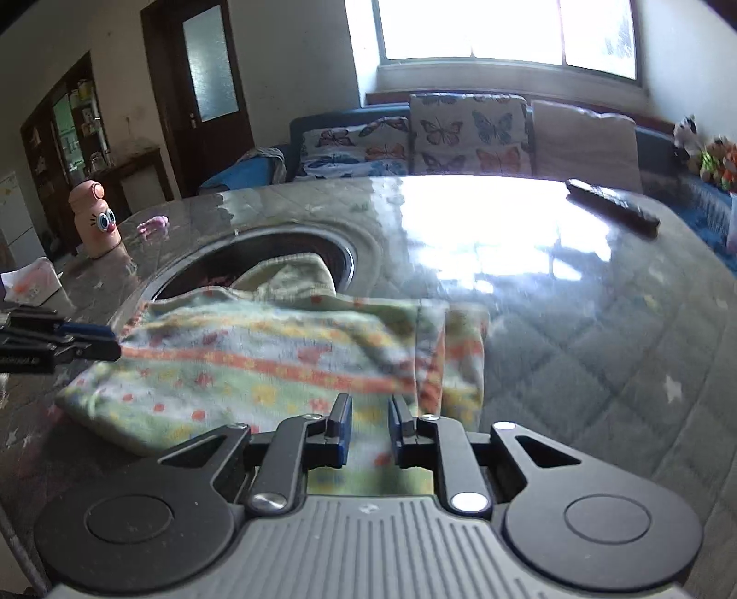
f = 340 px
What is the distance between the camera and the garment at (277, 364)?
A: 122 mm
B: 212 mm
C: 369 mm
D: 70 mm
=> B
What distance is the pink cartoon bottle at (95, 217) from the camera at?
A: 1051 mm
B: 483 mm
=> B
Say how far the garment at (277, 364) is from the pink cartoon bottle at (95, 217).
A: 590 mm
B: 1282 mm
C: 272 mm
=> A
